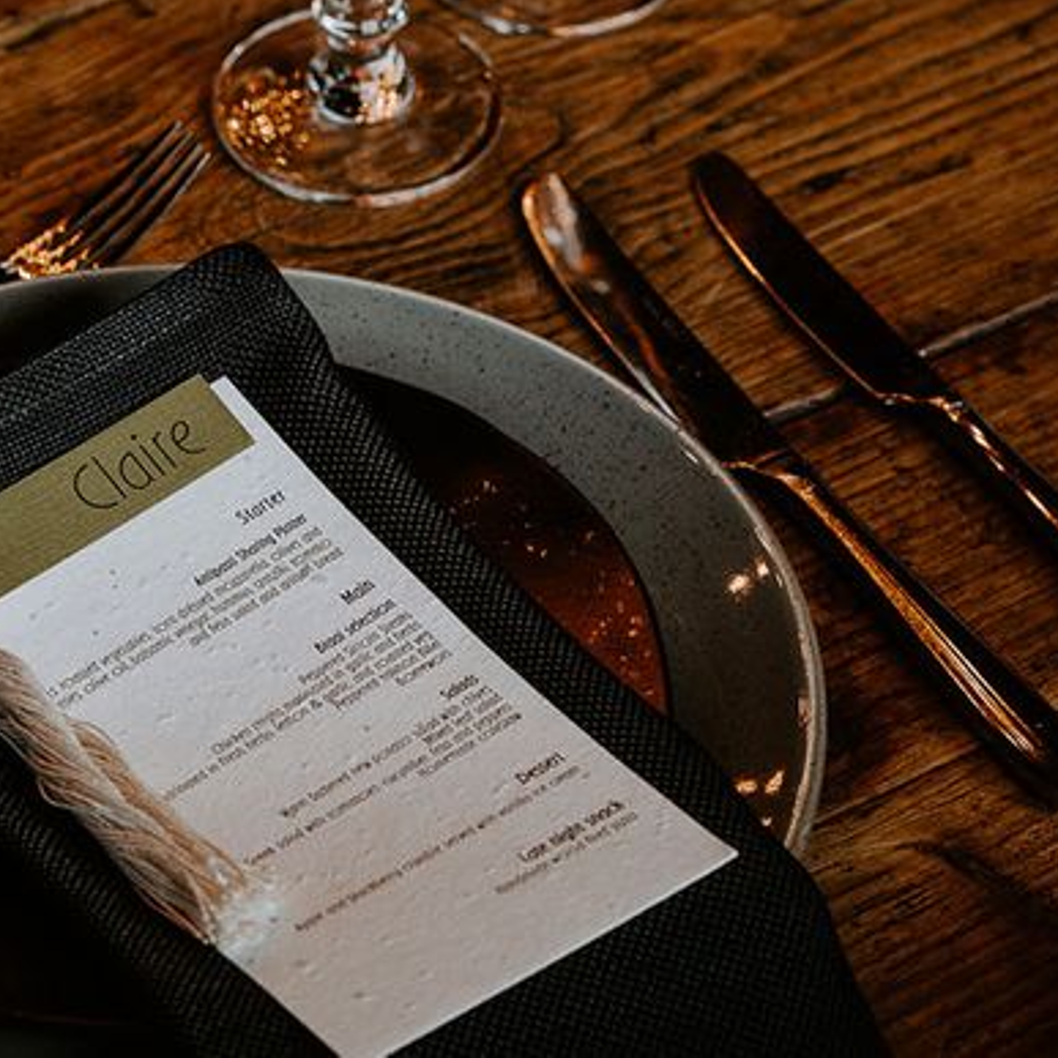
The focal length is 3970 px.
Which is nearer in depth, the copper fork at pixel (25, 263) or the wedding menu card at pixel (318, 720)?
the wedding menu card
